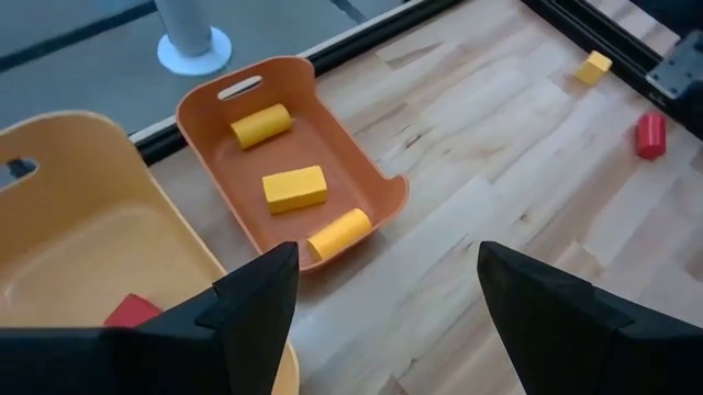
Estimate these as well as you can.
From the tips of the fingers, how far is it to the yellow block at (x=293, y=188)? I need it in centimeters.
~25.4 cm.
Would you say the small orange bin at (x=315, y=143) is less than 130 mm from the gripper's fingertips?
No.
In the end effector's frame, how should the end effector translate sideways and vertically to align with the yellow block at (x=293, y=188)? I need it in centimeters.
Left 7.1 cm and down 5.3 cm.
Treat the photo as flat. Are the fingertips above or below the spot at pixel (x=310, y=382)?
Above.
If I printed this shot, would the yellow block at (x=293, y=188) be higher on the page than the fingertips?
Yes.
